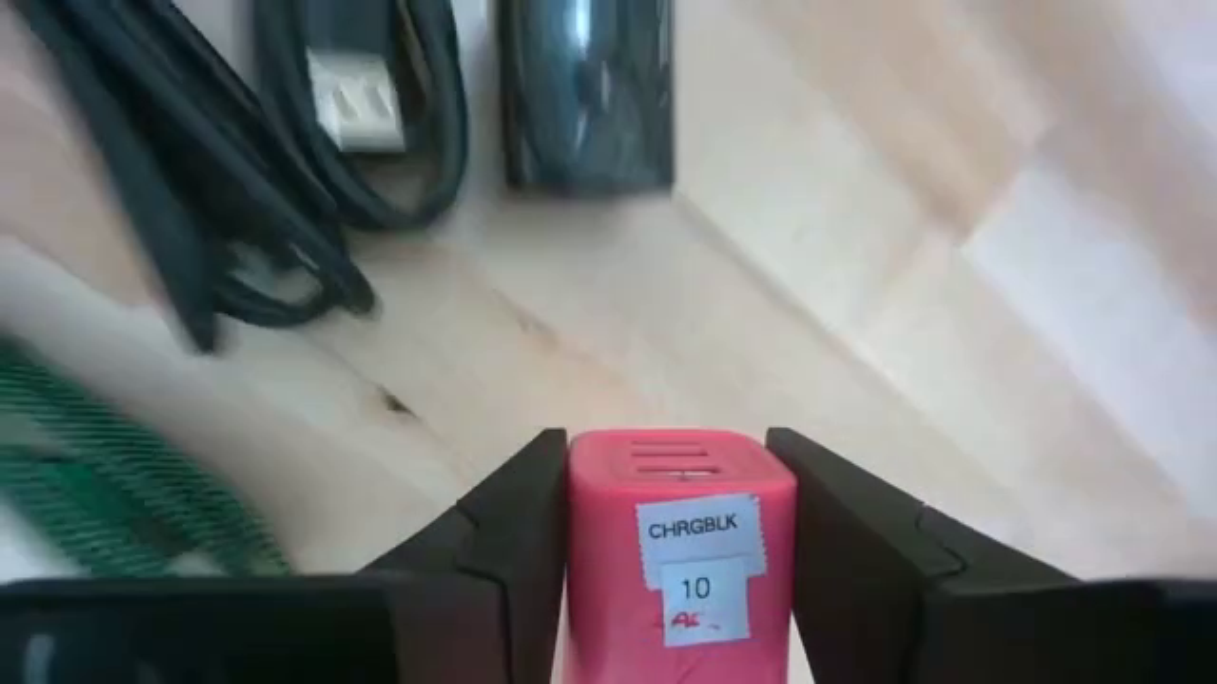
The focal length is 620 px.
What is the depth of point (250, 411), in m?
0.126
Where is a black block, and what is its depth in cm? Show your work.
Pixel: (588, 95)
Endpoints: (502, 98), (672, 98)
Apparent span = 672 - 502 = 170 px
Actual span: about 3.0 cm
Depth = focal length * actual span / apparent span = 620 * 3.0 / 170 = 10.9 cm
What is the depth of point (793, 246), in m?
0.156
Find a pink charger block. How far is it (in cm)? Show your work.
Pixel: (668, 498)
Endpoints: (568, 555), (794, 560)
Apparent span = sqrt((794 - 568)^2 + (560 - 555)^2) = 226 px
Actual span: about 3.0 cm
Depth = focal length * actual span / apparent span = 620 * 3.0 / 226 = 8.2 cm
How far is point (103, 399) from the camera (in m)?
0.118
